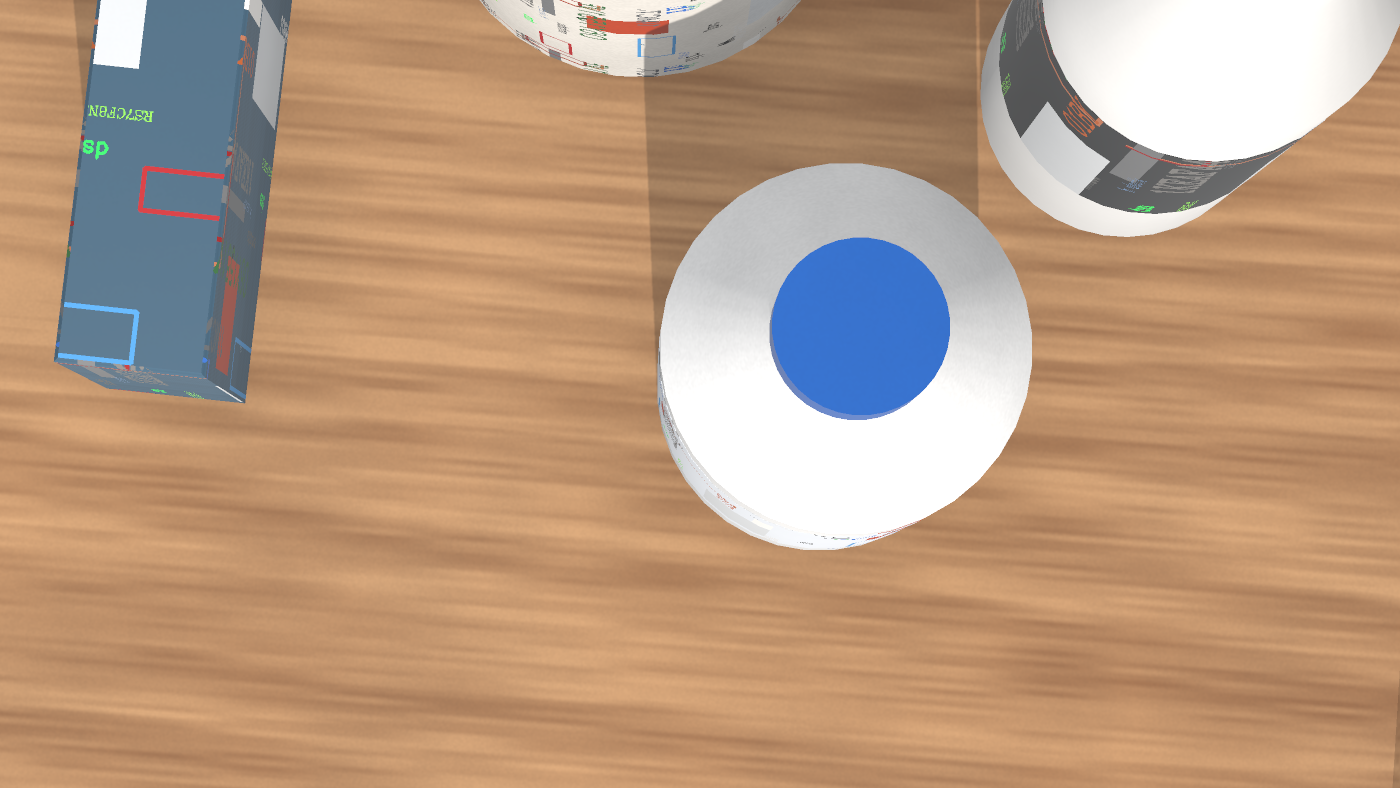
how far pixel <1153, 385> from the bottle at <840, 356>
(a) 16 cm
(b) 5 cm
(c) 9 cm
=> a
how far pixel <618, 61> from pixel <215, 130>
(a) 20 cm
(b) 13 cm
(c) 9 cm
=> c
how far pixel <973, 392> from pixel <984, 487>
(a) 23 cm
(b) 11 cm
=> b
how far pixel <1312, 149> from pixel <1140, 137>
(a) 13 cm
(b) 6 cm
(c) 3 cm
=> a
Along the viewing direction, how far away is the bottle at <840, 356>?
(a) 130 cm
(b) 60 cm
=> b
